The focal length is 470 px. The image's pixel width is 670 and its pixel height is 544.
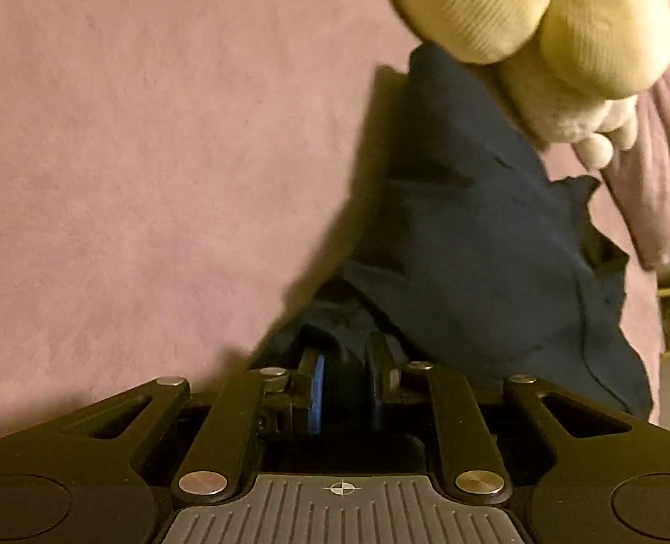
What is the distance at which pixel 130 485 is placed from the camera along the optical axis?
0.06 m

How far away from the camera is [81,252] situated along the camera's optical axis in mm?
148

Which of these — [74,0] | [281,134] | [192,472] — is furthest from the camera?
[281,134]

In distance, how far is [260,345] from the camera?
0.19 metres

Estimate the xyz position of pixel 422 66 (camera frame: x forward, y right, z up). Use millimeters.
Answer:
(266, 54, 126)

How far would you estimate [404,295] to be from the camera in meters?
0.20

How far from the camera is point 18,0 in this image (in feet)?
0.45

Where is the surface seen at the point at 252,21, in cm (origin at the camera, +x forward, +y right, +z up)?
(23.1, -4.6, 13.8)

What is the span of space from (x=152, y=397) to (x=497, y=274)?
0.18 m

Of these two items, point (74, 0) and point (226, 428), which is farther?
point (74, 0)

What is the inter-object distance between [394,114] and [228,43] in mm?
133

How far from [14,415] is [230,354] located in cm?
8.9

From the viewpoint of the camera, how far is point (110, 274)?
0.15 meters

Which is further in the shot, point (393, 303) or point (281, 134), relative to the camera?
point (281, 134)

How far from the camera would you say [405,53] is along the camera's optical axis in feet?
1.13

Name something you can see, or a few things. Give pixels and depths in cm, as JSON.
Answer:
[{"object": "pink bed cover", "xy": [88, 101], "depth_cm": 15.8}, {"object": "dark navy jacket", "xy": [490, 258], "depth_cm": 22.2}]

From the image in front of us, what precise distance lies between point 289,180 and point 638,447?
7.62 inches

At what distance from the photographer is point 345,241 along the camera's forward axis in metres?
0.24
